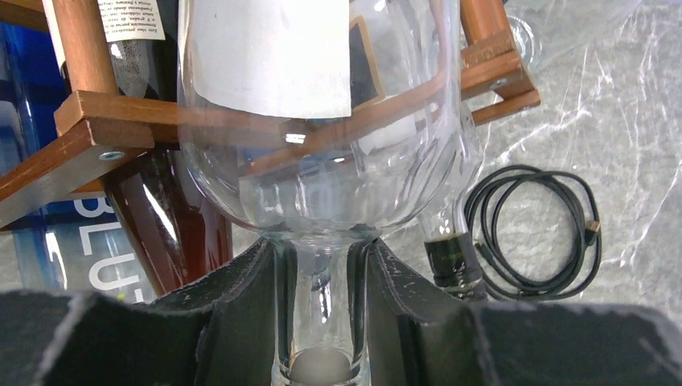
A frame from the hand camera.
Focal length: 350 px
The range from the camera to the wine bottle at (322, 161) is 106 mm.
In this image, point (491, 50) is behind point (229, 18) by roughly 42 mm.
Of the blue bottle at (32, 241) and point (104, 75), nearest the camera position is point (104, 75).
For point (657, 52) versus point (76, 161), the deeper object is point (657, 52).
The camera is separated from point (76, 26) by 111 mm.
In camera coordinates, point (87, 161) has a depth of 113 mm.
